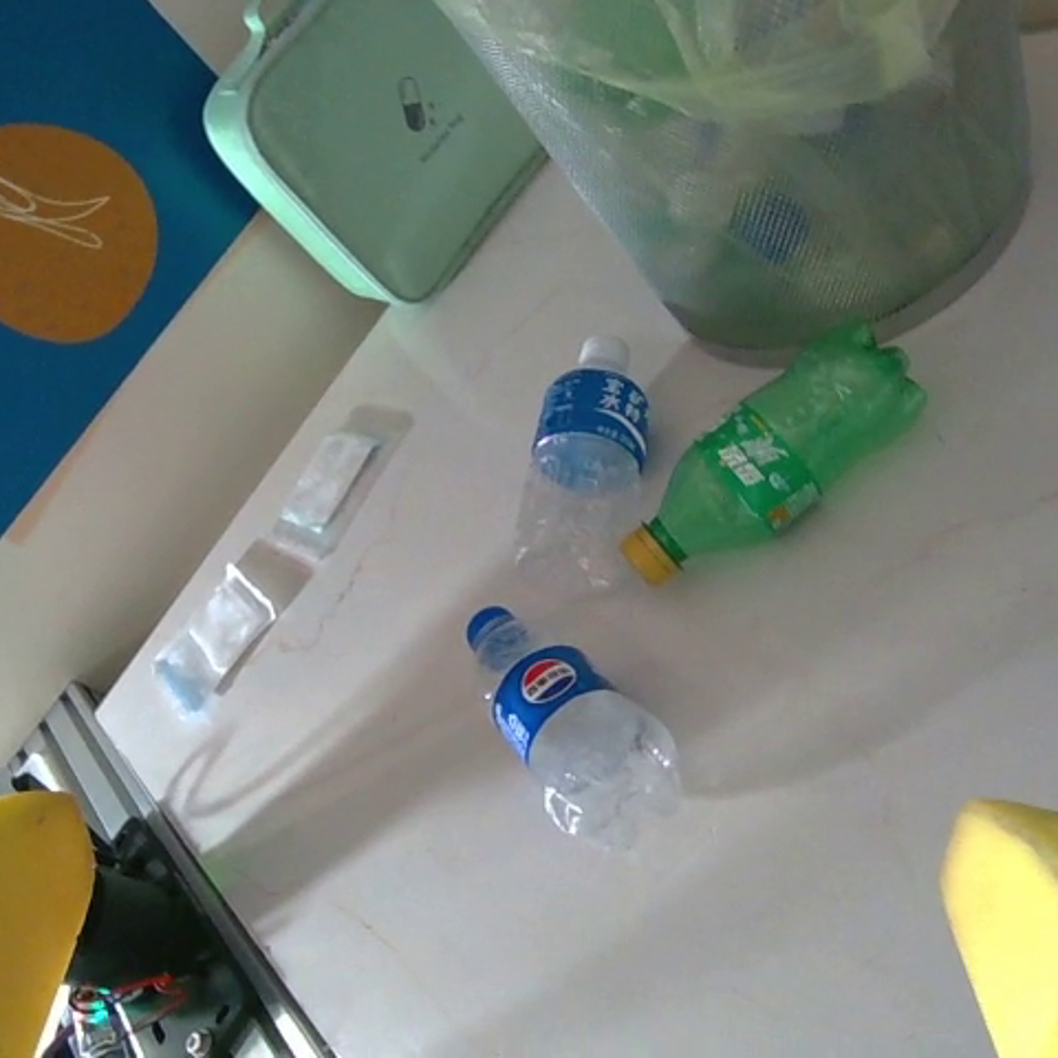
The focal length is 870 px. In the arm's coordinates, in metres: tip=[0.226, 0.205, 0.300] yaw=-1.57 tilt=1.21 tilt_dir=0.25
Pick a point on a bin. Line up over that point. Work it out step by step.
Bin: pixel (862, 221)
Going straight down, the gripper lands: below the image
Error right in the image ~ 0.065 m
Error up in the image ~ 0.330 m
Image right, in the arm's axes = (cos(yaw), sin(yaw)) = (cos(-1.57), sin(-1.57)) = (0.001, -1.000)
Image up, in the arm's axes = (-sin(yaw), cos(yaw)) = (1.000, 0.001)
Move = error right * image right + error up * image up = 0.065 * (0.001, -1.000) + 0.330 * (1.000, 0.001) = (0.330, -0.065) m
Target = tip + move = (0.226, 0.205) + (0.330, -0.065) = (0.556, 0.140) m
Length of the move = sqrt(0.330**2 + (-0.065)**2) = 0.336 m
Lined up already (within 0.02 m)? 0.336 >= 0.02, so no
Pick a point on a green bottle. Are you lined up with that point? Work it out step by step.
Green bottle: pixel (774, 452)
Going straight down, the gripper lands: below the image
Error right in the image ~ -0.005 m
Error up in the image ~ 0.246 m
Image right, in the arm's axes = (cos(yaw), sin(yaw)) = (cos(-1.57), sin(-1.57)) = (0.001, -1.000)
Image up, in the arm's axes = (-sin(yaw), cos(yaw)) = (1.000, 0.001)
Move = error right * image right + error up * image up = -0.005 * (0.001, -1.000) + 0.246 * (1.000, 0.001) = (0.246, 0.005) m
Target = tip + move = (0.226, 0.205) + (0.246, 0.005) = (0.472, 0.210) m
Length of the move = sqrt(0.246**2 + 0.005**2) = 0.246 m
Lined up (within 0.02 m)? 0.246 >= 0.02, so no
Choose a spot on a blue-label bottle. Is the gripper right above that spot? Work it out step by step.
Blue-label bottle: pixel (580, 452)
Going straight down, the gripper lands: below the image
Error right in the image ~ -0.106 m
Error up in the image ~ 0.297 m
Image right, in the arm's axes = (cos(yaw), sin(yaw)) = (cos(-1.57), sin(-1.57)) = (0.001, -1.000)
Image up, in the arm's axes = (-sin(yaw), cos(yaw)) = (1.000, 0.001)
Move = error right * image right + error up * image up = -0.106 * (0.001, -1.000) + 0.297 * (1.000, 0.001) = (0.297, 0.106) m
Target = tip + move = (0.226, 0.205) + (0.297, 0.106) = (0.523, 0.311) m
Length of the move = sqrt(0.297**2 + 0.106**2) = 0.315 m
Lined up (within 0.02 m)? 0.315 >= 0.02, so no
